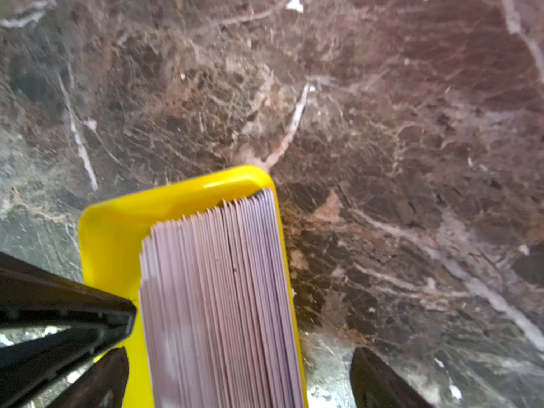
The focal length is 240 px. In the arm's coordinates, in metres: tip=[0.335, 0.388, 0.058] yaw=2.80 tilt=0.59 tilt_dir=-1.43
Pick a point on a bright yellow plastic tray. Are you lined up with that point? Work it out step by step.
Bright yellow plastic tray: pixel (107, 237)
Where the gripper would land: (235, 362)
Offset right in the picture ≈ -0.065 m
Offset up in the picture ≈ 0.046 m
Picture right, in the arm's axes = (cos(yaw), sin(yaw)) = (cos(2.80), sin(2.80)) = (-0.942, 0.335)
Picture up, in the arm's axes = (-sin(yaw), cos(yaw)) = (-0.335, -0.942)
Move = offset right × picture right + offset up × picture up = -0.065 × (-0.942, 0.335) + 0.046 × (-0.335, -0.942) = (0.046, -0.065) m
Target = tip + move = (0.335, 0.388) + (0.046, -0.065) = (0.381, 0.323) m
Distance to move = √(0.046² + (-0.065)²) = 0.080 m
Lined up (within 0.02 m)? 0.080 ≥ 0.02, so no
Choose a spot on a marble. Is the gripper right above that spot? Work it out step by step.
Marble: pixel (109, 99)
Where the gripper would land: (235, 362)
Offset right in the picture ≈ -0.098 m
Offset up in the picture ≈ 0.132 m
Picture right, in the arm's axes = (cos(yaw), sin(yaw)) = (cos(2.80), sin(2.80)) = (-0.942, 0.335)
Picture up, in the arm's axes = (-sin(yaw), cos(yaw)) = (-0.335, -0.942)
Move = offset right × picture right + offset up × picture up = -0.098 × (-0.942, 0.335) + 0.132 × (-0.335, -0.942) = (0.048, -0.157) m
Target = tip + move = (0.335, 0.388) + (0.048, -0.157) = (0.383, 0.231) m
Distance to move = √(0.048² + (-0.157)²) = 0.164 m
Lined up (within 0.02 m)? 0.164 ≥ 0.02, so no
